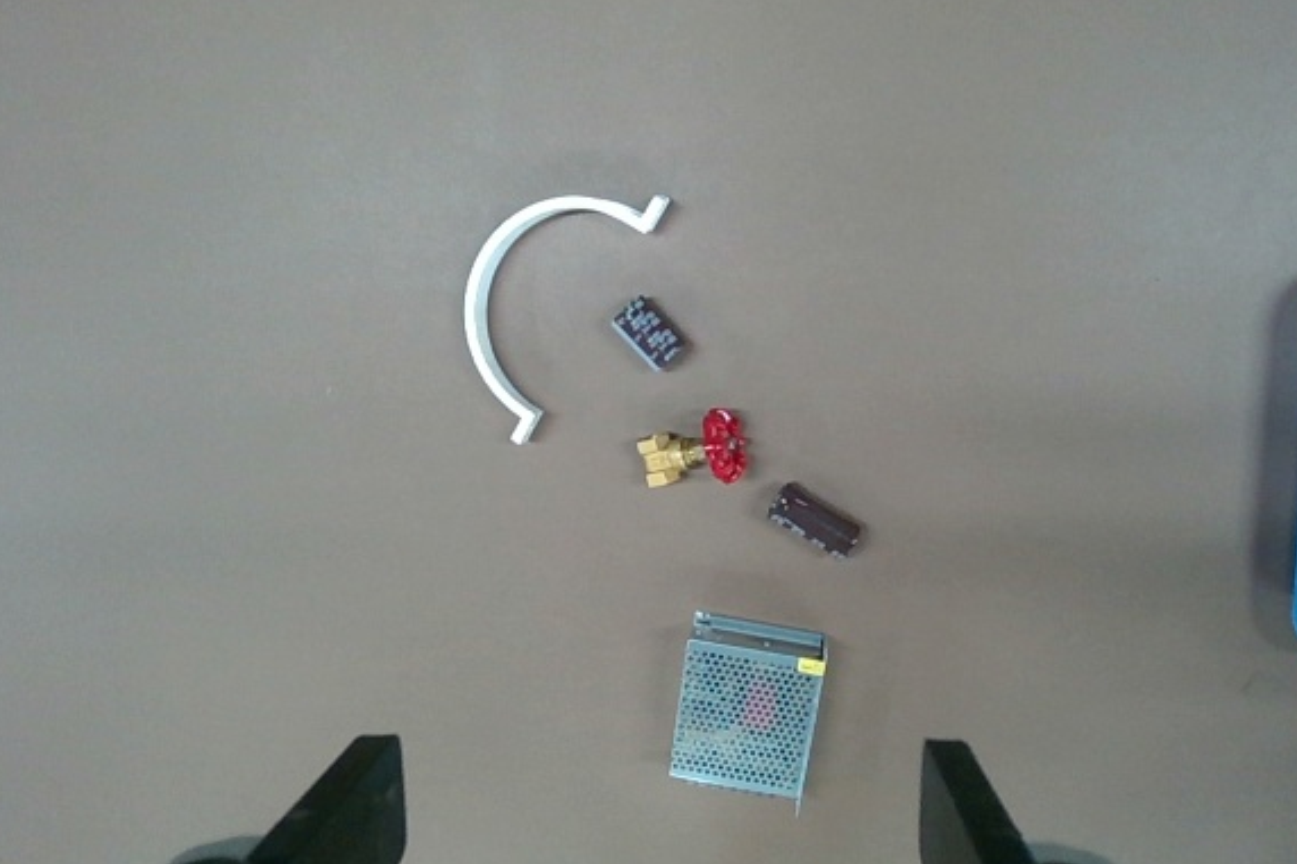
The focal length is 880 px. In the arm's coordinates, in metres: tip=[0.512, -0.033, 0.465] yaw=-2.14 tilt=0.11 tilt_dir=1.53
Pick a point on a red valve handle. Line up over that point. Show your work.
Red valve handle: pixel (726, 456)
Spot straight below the gripper: (765, 448)
Offset right in the picture ~ -0.024 m
Offset up in the picture ~ 0.000 m
Picture right, in the arm's axes = (cos(yaw), sin(yaw)) = (cos(-2.14), sin(-2.14)) = (-0.539, -0.842)
Picture up, in the arm's axes = (-sin(yaw), cos(yaw)) = (0.842, -0.539)
Move = offset right * picture right + offset up * picture up = -0.024 * (-0.539, -0.842) + 0.000 * (0.842, -0.539) = (0.013, 0.020) m
Goal = tip + move = (0.512, -0.033) + (0.013, 0.020) = (0.525, -0.013) m
Length of the move = sqrt(0.013**2 + 0.020**2) = 0.024 m
Lined up before the move (within 0.02 m)? 0.024 >= 0.02, so no
